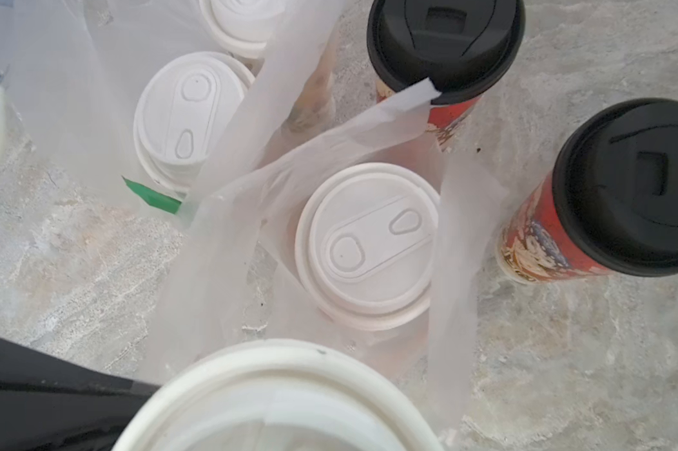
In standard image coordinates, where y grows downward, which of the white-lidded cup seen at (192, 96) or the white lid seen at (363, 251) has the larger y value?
the white lid
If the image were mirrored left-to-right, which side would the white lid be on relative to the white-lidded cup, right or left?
left
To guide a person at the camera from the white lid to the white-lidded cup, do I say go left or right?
left
